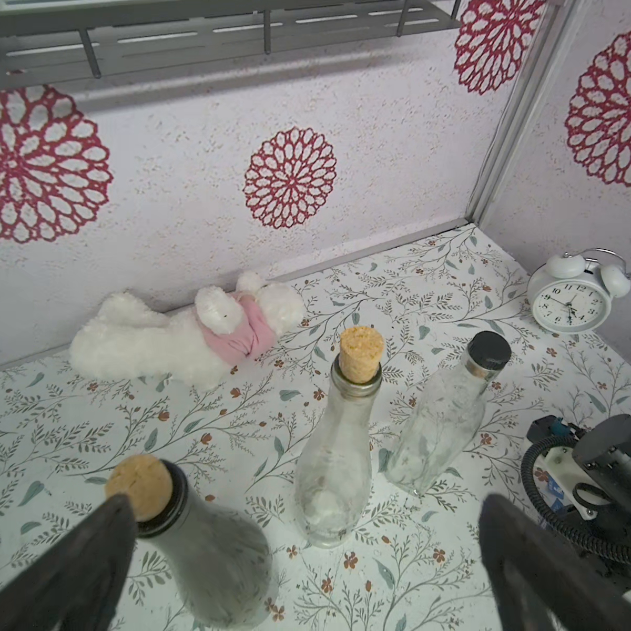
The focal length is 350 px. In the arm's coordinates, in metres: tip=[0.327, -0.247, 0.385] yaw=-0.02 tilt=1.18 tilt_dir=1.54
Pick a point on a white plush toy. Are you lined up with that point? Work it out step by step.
White plush toy: at (181, 339)
Where the gripper would land, going straight down: (301, 604)
Offset right in the image ≈ -0.164 m
Offset up in the image ≈ 0.254 m
Image right, in the arm's axes = (cos(yaw), sin(yaw)) = (cos(-0.02), sin(-0.02)) = (1.000, -0.020)
Image up, in the arm's axes = (-sin(yaw), cos(yaw)) = (0.020, 1.000)
Move = offset right × image right + offset up × image up = -0.164 × (1.000, -0.020) + 0.254 × (0.020, 1.000) = (-0.159, 0.257) m
New position = tip + move = (0.327, -0.247) + (-0.159, 0.257) = (0.168, 0.010) m
Length of the move = √((-0.159)² + 0.257²) = 0.302 m
Lined up (within 0.02 m)? 0.302 ≥ 0.02, so no
